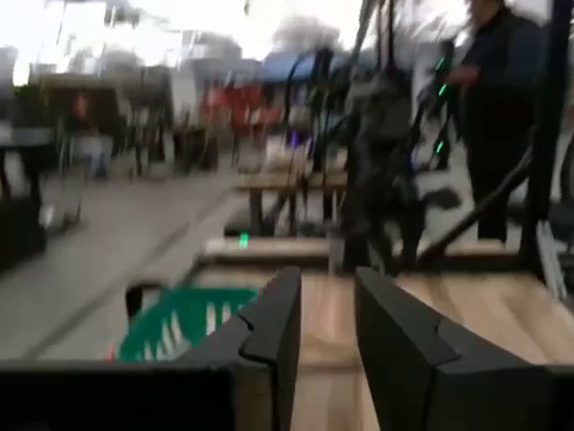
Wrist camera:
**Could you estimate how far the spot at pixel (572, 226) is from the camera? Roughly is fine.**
That's 2.1 meters.

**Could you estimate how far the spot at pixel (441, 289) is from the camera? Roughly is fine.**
That's 0.8 meters.

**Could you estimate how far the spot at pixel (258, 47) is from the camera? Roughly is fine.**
That's 5.4 meters.

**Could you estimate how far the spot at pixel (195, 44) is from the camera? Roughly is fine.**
That's 5.5 meters.

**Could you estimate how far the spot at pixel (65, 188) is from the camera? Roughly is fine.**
That's 5.5 meters.

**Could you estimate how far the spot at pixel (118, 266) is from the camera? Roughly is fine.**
That's 3.2 meters.

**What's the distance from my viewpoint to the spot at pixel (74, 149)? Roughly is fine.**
5.5 meters or so.

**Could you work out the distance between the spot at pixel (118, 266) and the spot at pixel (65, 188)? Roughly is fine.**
Close to 2.9 meters.

